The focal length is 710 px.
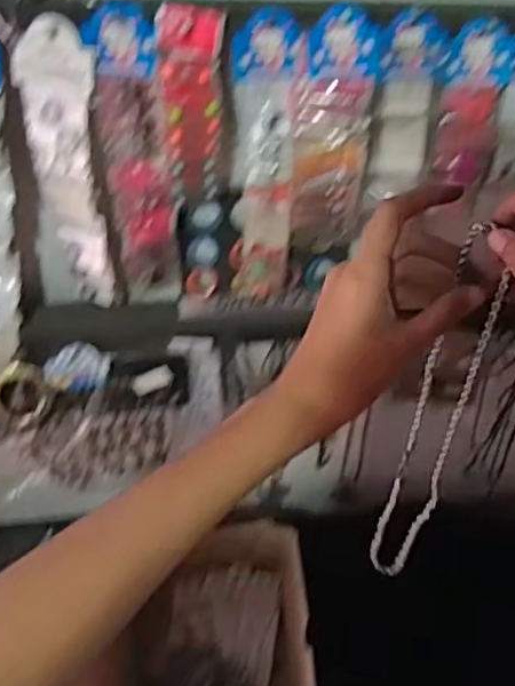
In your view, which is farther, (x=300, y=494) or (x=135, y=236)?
(x=300, y=494)

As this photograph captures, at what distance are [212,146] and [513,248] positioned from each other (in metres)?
0.242

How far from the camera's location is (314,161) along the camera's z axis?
49.6 centimetres

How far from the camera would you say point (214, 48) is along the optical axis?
1.423 feet

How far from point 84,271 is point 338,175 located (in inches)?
8.83

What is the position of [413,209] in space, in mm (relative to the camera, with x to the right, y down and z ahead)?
(80, -68, 350)

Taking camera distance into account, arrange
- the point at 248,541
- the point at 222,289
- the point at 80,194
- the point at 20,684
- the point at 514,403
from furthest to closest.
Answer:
the point at 248,541 → the point at 514,403 → the point at 222,289 → the point at 80,194 → the point at 20,684

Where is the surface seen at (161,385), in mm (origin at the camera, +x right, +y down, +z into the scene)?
(-83, 35, 645)

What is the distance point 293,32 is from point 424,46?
0.289ft

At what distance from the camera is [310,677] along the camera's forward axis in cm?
70.1

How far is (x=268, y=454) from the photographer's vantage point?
1.132 ft

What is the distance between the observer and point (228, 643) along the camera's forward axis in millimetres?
781

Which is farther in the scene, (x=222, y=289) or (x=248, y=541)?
(x=248, y=541)

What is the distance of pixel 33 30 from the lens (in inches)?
16.61

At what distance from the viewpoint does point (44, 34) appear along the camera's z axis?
421mm

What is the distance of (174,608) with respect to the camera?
0.799 metres

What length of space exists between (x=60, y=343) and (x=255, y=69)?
28.6 cm

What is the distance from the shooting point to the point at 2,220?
0.522 meters

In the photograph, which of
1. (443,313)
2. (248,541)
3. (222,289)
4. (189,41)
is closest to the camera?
(443,313)

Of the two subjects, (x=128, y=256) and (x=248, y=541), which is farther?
(x=248, y=541)

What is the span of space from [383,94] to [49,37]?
219mm

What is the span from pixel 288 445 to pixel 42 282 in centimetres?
36.9

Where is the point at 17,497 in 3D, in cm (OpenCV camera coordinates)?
(-22.1, 14.1, 70.6)
